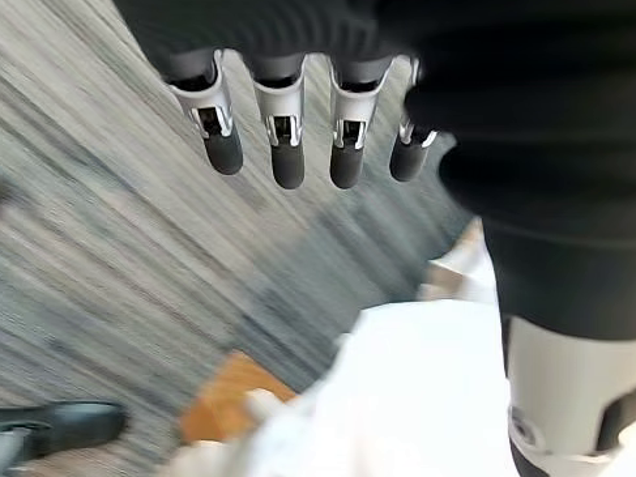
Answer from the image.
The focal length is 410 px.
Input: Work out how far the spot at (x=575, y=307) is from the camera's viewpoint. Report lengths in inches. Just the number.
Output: 2.3
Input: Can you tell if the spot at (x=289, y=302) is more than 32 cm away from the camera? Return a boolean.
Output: true
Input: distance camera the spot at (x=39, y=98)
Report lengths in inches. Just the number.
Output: 21.5
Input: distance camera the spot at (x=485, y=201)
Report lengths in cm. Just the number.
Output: 6.1
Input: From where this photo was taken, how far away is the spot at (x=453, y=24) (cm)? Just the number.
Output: 5.3
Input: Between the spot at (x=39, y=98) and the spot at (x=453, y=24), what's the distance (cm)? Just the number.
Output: 62.5
